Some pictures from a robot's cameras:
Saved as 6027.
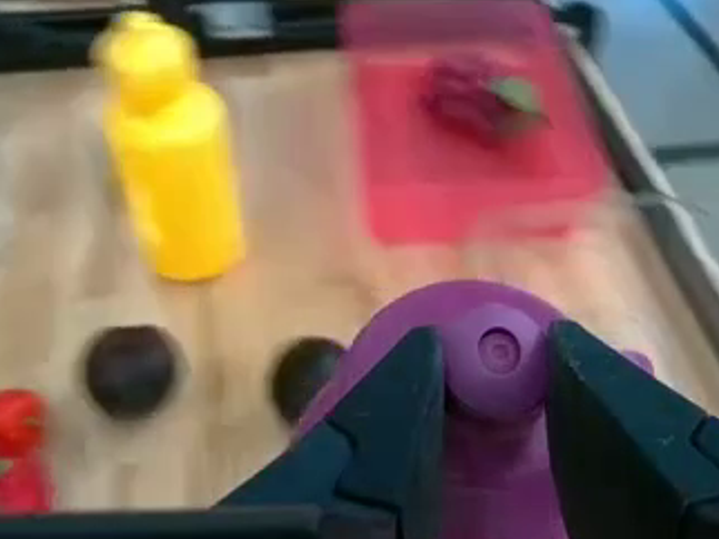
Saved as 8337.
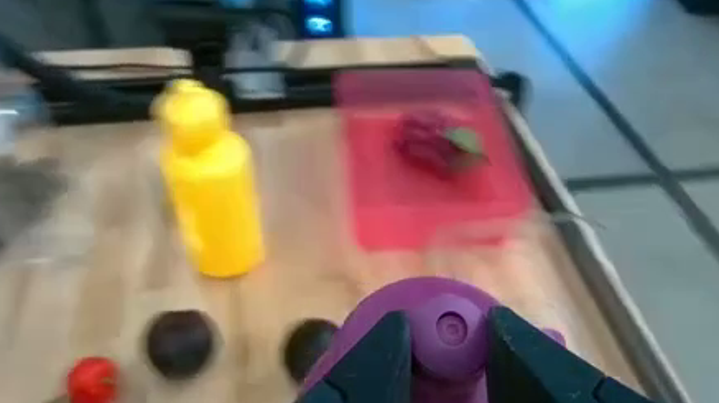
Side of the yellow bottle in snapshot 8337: left.
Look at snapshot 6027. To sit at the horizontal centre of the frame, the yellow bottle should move right.
